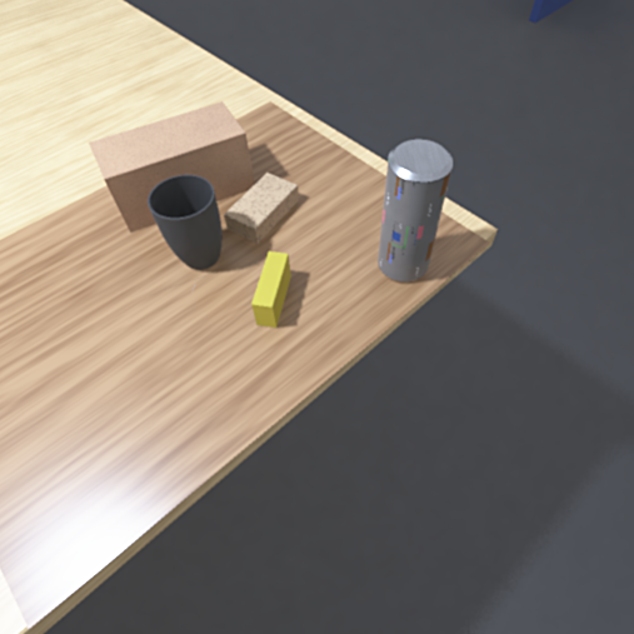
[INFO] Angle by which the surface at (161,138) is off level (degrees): 0
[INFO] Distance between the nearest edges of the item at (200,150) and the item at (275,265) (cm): 13.3
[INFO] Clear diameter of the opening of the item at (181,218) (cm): 5.8
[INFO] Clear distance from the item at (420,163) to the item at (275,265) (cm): 9.1
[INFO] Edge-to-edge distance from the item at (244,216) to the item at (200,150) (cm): 1.5
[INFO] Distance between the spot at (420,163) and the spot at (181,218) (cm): 21.3
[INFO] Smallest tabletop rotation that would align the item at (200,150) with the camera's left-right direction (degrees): 28
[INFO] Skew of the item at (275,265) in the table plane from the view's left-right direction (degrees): 79
